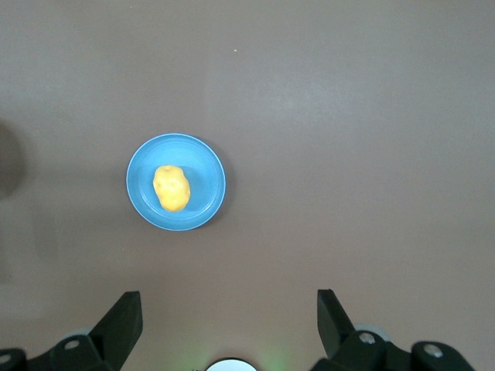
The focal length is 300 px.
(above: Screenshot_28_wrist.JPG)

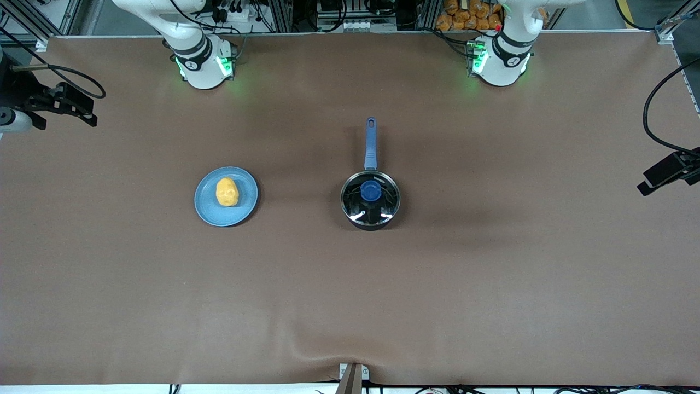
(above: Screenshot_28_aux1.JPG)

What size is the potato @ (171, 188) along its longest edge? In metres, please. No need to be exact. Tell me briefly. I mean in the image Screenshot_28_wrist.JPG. Around 0.09 metres, longest side.
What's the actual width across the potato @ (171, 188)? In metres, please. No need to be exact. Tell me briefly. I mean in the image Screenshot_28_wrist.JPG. The potato @ (171, 188): about 0.06 metres.
